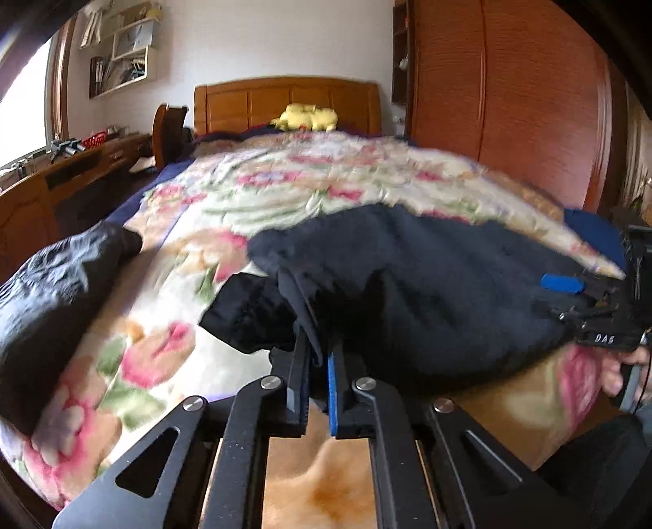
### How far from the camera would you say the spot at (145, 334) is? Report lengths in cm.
19.8

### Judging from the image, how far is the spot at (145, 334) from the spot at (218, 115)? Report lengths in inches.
70.1

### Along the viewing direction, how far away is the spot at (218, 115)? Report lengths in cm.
141.9

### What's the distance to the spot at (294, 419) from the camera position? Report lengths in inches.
2.6

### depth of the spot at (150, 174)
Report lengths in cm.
103.8

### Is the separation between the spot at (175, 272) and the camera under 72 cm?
Yep

